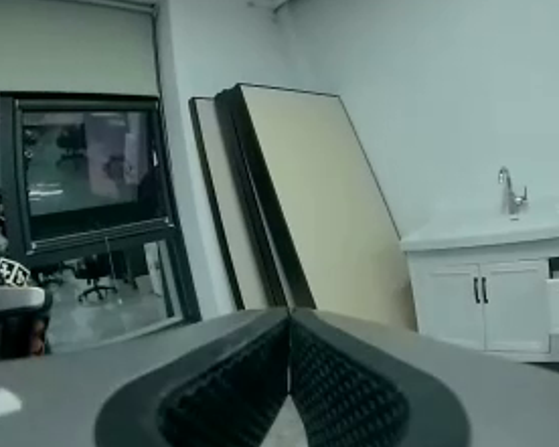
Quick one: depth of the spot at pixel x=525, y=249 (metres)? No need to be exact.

1.1

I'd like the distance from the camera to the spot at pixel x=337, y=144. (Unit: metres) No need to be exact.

1.9

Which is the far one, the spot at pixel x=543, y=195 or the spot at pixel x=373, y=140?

spot at pixel x=373, y=140

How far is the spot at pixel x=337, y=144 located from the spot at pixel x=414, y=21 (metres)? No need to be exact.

1.0

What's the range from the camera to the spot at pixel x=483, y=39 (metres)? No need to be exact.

1.3

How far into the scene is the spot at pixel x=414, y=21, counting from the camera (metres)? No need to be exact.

1.6

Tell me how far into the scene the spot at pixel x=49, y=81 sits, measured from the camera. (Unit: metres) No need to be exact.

1.4

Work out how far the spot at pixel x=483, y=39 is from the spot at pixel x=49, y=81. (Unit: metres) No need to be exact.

2.5

